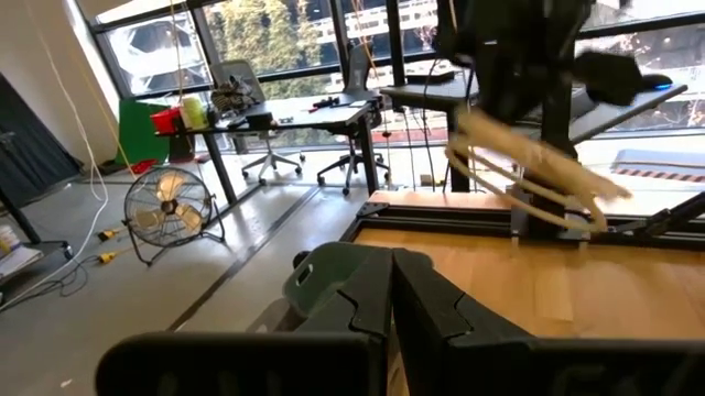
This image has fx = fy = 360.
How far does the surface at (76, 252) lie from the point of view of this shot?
Around 2.817 m.
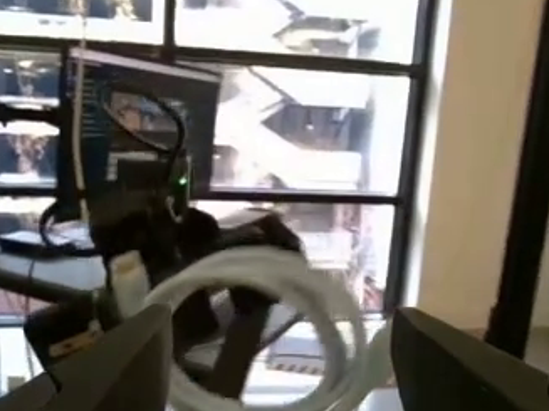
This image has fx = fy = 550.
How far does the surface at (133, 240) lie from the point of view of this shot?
Around 0.400 m.
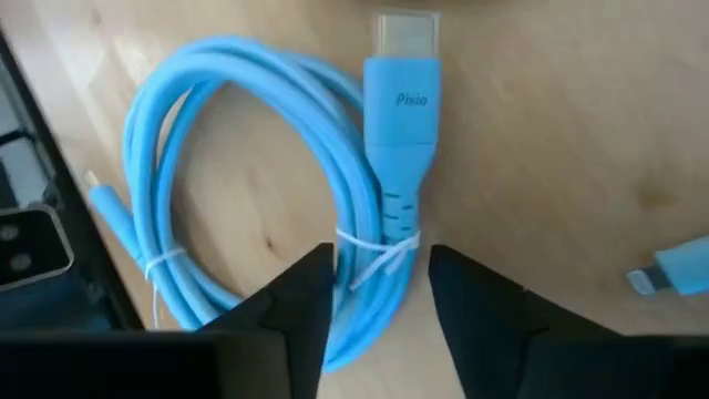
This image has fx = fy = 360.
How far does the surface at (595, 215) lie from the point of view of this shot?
Around 0.087 m.
